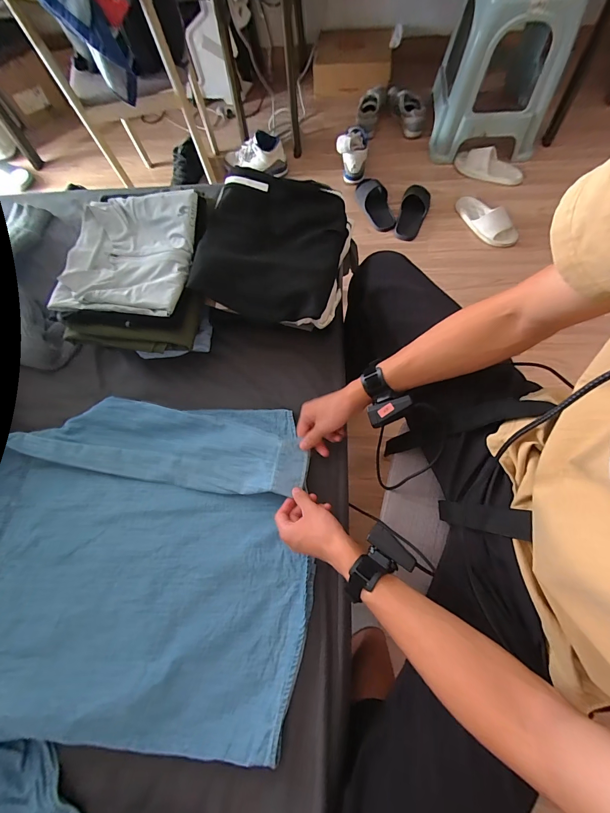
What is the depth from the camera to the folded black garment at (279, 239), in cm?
61.7
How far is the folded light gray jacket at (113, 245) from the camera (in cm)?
61.3
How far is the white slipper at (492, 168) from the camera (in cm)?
130.5
